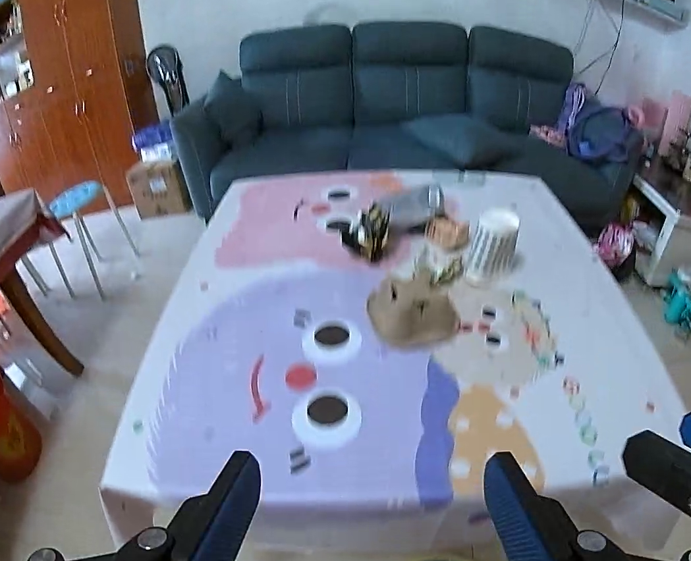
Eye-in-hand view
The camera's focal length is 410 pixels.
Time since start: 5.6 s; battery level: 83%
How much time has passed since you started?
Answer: 5.6 s
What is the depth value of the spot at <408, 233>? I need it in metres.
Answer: 0.608 metres
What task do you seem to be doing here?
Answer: Possibly tidying or picking up tabletop items
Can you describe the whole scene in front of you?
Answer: I'm looking at a living room with a table covered by a cloth printed with colorful cartoon faces, and a few small items, including a crumpled brown object and a striped cup, are grouped on it. Behind the table is a dark blue-grey sofa with cushions and some bags at one end. A wooden cabinet, a cardboard box and a blue-topped stool are on the left.
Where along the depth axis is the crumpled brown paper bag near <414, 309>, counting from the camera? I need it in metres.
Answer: 0.422 metres
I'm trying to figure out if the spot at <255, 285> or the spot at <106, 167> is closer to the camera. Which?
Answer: the spot at <255, 285>
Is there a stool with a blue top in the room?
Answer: Yes, a stool with a blue top is on the left side.
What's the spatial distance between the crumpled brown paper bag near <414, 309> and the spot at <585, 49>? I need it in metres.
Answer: 2.308 metres
